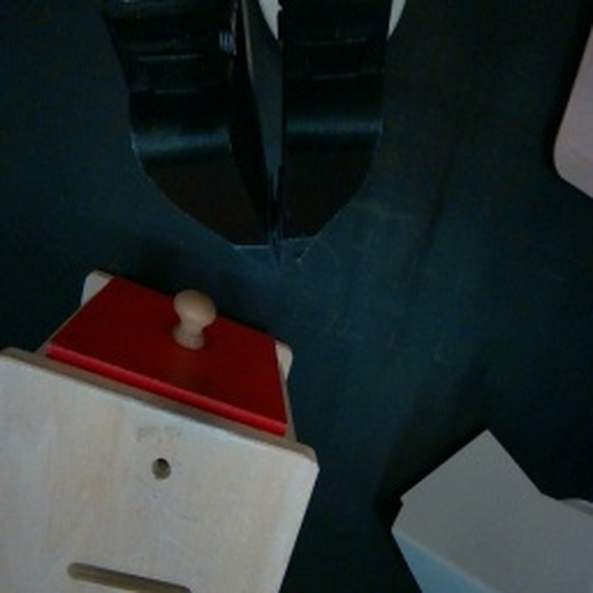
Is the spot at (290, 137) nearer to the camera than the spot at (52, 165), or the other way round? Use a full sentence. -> Comparing how far the spot at (52, 165) and the spot at (290, 137) are from the camera, the nearer is the spot at (290, 137).
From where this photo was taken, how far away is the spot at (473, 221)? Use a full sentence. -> The distance between the lens and the spot at (473, 221) is 11.2 inches.
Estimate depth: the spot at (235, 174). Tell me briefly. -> The spot at (235, 174) is at a depth of 3.2 inches.
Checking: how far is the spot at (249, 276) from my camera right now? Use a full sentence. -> The distance from the camera to the spot at (249, 276) is 10.3 inches.
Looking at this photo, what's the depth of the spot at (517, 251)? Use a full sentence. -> The picture puts the spot at (517, 251) at a depth of 11.7 inches.
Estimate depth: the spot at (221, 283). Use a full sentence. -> The picture puts the spot at (221, 283) at a depth of 10.2 inches.
